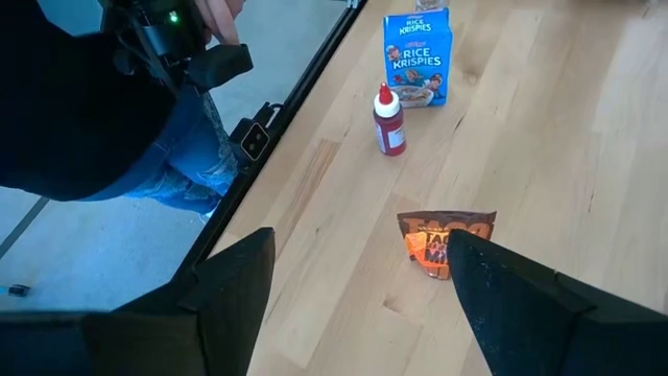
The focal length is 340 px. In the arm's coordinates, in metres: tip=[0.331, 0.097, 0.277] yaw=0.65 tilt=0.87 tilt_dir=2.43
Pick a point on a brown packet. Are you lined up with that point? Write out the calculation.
Brown packet: pixel (425, 226)
Spot straight below the gripper: (409, 327)
Error right in the picture ≈ 0.026 m
Error up in the picture ≈ 0.074 m
Picture right, in the arm's axes = (cos(yaw), sin(yaw)) = (cos(0.65), sin(0.65)) = (0.796, 0.605)
Picture up, in the arm's axes = (-sin(yaw), cos(yaw)) = (-0.605, 0.796)
Move = error right × picture right + error up × picture up = 0.026 × (0.796, 0.605) + 0.074 × (-0.605, 0.796) = (-0.024, 0.075) m
Goal = tip + move = (0.331, 0.097) + (-0.024, 0.075) = (0.307, 0.172) m
Length of the move = √((-0.024)² + 0.075²) = 0.079 m
Lined up (within 0.02 m)? 0.079 ≥ 0.02, so no
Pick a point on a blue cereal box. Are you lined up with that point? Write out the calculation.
Blue cereal box: pixel (419, 34)
Spot straight below the gripper: (409, 327)
Error right in the picture ≈ 0.047 m
Error up in the picture ≈ 0.287 m
Picture right, in the arm's axes = (cos(yaw), sin(yaw)) = (cos(0.65), sin(0.65)) = (0.796, 0.605)
Picture up, in the arm's axes = (-sin(yaw), cos(yaw)) = (-0.605, 0.796)
Move = error right × picture right + error up × picture up = 0.047 × (0.796, 0.605) + 0.287 × (-0.605, 0.796) = (-0.136, 0.257) m
Goal = tip + move = (0.331, 0.097) + (-0.136, 0.257) = (0.195, 0.354) m
Length of the move = √((-0.136)² + 0.257²) = 0.291 m
Lined up (within 0.02 m)? 0.291 ≥ 0.02, so no
